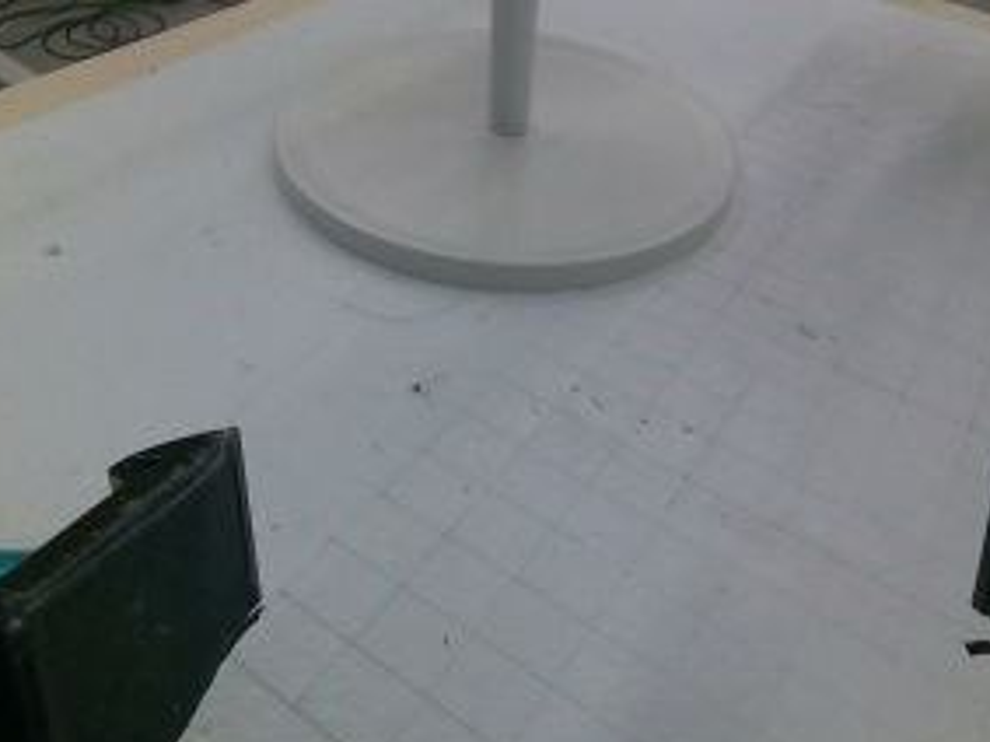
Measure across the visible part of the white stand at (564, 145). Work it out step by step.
Real size ≈ 20.6 cm
Opposite edges: (278, 145), (732, 145)
Size in pixels = 732 - 278 = 454 px
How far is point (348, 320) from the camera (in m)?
0.270
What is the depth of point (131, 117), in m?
0.351
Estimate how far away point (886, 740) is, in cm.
18.5
